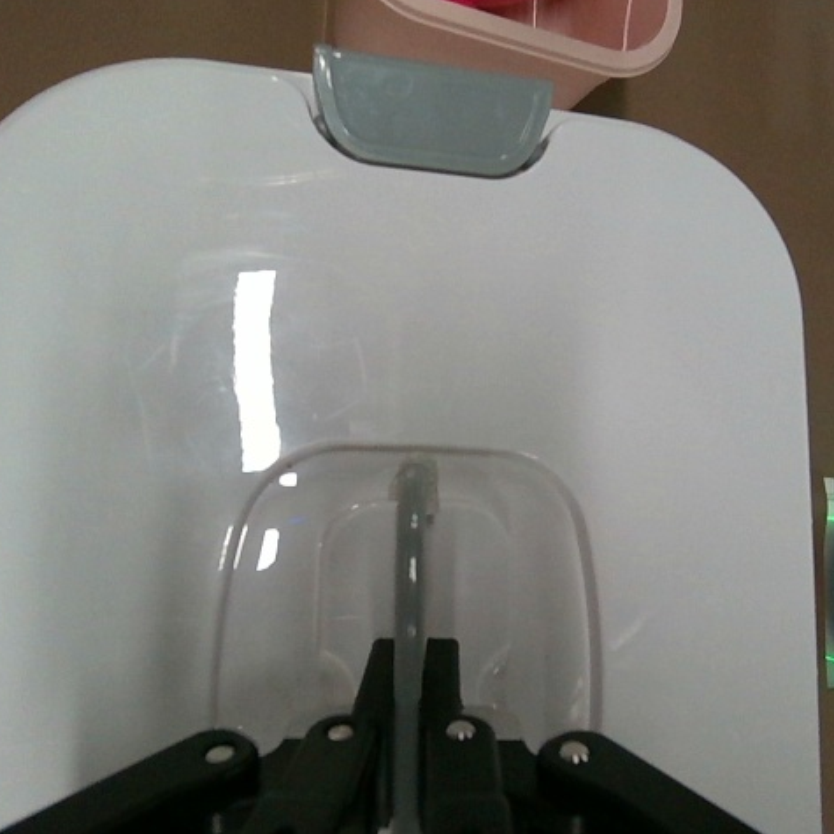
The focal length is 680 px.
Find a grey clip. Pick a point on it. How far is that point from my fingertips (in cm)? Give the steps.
Where the fingertips would meet: pixel (414, 681), depth ≈ 16.4 cm
Grey clip: pixel (399, 113), depth ≈ 18.0 cm
Forward = object depth − fingertip depth = 18.0 − 16.4 = 1.6 cm
Right of the fingertips ≈ -0.5 cm
Down from the fingertips ≈ -14.5 cm
Distance = √(forward² + right² + down²) = √(1.6² + (-0.5)² + (-14.5)²) = 14.6 cm
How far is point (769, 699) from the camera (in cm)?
17.7
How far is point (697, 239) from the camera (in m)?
0.196
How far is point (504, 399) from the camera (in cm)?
18.9
